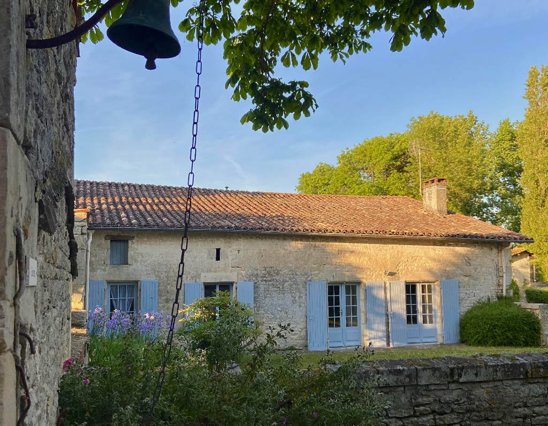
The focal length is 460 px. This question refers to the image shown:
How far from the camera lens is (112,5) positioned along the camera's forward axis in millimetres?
1859

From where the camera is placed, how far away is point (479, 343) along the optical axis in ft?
42.7

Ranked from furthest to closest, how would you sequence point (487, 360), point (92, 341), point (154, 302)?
point (154, 302)
point (92, 341)
point (487, 360)

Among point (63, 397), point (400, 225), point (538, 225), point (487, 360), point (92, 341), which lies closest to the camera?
point (63, 397)

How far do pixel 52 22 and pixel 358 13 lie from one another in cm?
282

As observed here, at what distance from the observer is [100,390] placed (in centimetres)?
301

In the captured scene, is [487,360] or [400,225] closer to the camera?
[487,360]

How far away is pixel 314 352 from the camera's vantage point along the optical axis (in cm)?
1192

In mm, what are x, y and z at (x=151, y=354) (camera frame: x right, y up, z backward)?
(-957, -1099, -3604)

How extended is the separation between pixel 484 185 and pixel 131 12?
27946mm

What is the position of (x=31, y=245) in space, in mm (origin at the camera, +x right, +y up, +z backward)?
(-959, -130, -1827)

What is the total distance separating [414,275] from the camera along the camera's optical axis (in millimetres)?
13766

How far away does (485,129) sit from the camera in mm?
29156

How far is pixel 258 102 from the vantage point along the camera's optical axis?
468cm

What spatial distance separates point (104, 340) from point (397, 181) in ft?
78.3

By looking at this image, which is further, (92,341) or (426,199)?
(426,199)

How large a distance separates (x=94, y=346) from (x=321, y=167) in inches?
1029

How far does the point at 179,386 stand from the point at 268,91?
9.50 feet

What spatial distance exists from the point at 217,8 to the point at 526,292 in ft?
60.5

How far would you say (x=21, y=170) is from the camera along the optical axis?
1.61m

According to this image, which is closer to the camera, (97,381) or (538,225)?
(97,381)

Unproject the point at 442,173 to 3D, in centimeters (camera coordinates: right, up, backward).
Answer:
(986, 234, -2709)

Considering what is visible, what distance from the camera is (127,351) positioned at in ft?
10.6
